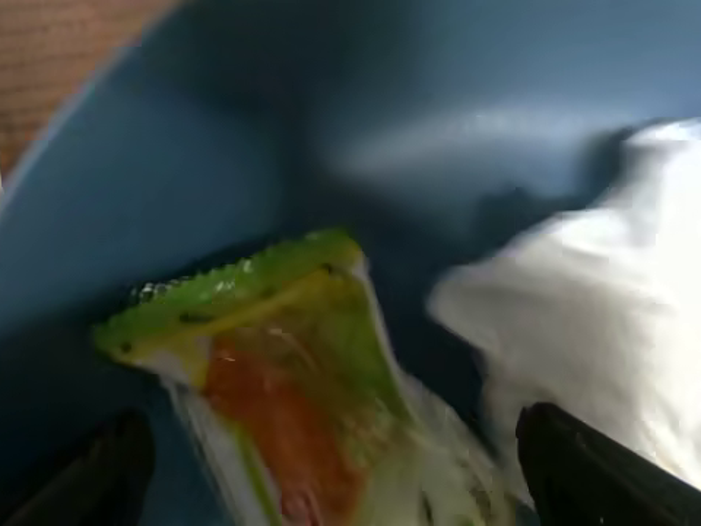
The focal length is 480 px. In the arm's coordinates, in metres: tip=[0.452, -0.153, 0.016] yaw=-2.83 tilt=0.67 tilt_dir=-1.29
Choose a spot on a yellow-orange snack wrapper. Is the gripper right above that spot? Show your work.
Yellow-orange snack wrapper: at (285, 366)
Where the gripper would land: (327, 431)
Error right in the image ≈ -0.009 m
Error up in the image ≈ 0.012 m
Image right, in the arm's axes = (cos(yaw), sin(yaw)) = (cos(-2.83), sin(-2.83)) = (-0.952, -0.307)
Image up, in the arm's axes = (-sin(yaw), cos(yaw)) = (0.307, -0.952)
Move = error right * image right + error up * image up = -0.009 * (-0.952, -0.307) + 0.012 * (0.307, -0.952) = (0.012, -0.009) m
New position = tip + move = (0.452, -0.153) + (0.012, -0.009) = (0.464, -0.162) m
Distance to move = sqrt(0.012^2 + (-0.009)^2) = 0.015 m
Lined up (within 0.02 m)? 0.015 < 0.02, so yes
